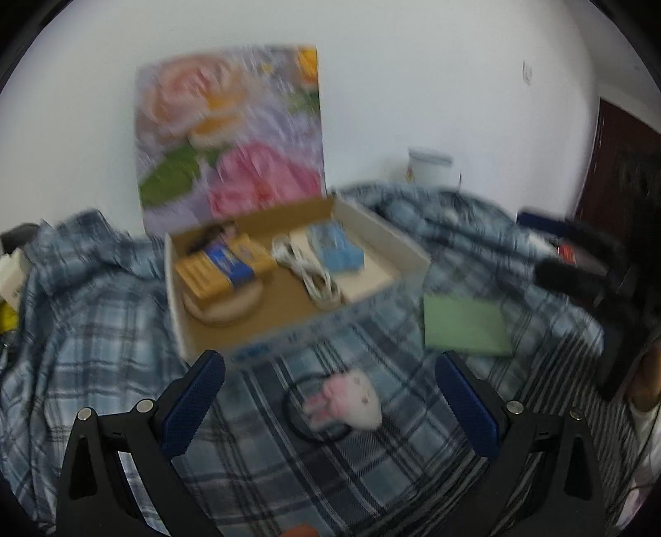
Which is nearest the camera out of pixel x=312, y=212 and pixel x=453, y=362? Pixel x=453, y=362.
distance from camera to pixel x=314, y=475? The depth is 125 mm.
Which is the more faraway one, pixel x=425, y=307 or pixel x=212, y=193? Probably pixel x=212, y=193.
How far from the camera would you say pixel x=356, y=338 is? Pixel x=356, y=338 sits about 217 mm away.
